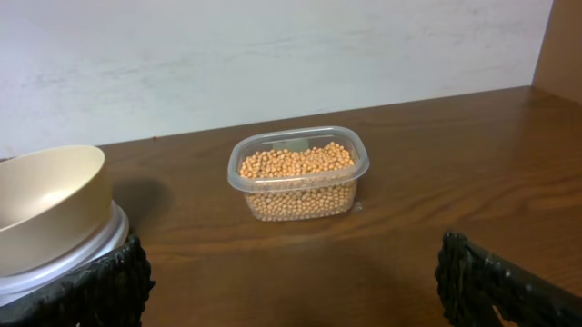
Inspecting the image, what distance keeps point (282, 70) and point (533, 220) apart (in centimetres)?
44.2

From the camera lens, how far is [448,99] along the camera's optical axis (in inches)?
24.53

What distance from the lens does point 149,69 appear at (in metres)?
0.538

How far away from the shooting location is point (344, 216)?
0.354m

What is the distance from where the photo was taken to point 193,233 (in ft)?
1.170

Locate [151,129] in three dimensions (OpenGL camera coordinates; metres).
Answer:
(-0.278, 0.066, -0.598)

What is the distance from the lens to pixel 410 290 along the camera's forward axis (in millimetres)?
261

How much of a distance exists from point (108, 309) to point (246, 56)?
1.722 feet

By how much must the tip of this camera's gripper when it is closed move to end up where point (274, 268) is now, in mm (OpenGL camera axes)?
(-14, -73, -205)

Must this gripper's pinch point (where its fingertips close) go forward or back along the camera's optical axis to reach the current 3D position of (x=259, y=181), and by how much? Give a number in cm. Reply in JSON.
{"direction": "forward", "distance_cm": 21.9}

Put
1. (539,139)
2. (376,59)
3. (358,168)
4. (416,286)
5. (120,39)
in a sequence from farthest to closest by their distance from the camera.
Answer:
1. (376,59)
2. (120,39)
3. (539,139)
4. (358,168)
5. (416,286)

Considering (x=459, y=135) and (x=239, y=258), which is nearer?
(x=239, y=258)

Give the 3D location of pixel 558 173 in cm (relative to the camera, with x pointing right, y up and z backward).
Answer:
(34.9, -1.4, -37.7)

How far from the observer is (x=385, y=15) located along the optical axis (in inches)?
21.01

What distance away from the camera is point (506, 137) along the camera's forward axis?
0.467 metres

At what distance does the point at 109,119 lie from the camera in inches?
22.79

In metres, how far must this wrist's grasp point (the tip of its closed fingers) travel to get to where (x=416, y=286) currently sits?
0.218

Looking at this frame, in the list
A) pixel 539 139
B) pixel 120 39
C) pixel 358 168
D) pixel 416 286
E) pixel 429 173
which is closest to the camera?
pixel 416 286

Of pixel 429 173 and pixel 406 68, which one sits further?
pixel 406 68

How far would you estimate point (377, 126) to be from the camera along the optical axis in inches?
21.69

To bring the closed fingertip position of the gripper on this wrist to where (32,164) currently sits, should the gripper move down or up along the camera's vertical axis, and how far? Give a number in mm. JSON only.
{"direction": "up", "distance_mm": 31}

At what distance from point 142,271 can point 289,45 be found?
1.699ft

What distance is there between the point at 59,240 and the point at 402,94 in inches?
23.95

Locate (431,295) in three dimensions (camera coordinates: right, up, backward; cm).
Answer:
(12.4, -11.6, -25.4)

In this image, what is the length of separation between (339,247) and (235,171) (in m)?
0.142

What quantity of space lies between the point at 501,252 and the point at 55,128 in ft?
2.441

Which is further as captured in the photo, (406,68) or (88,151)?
(406,68)
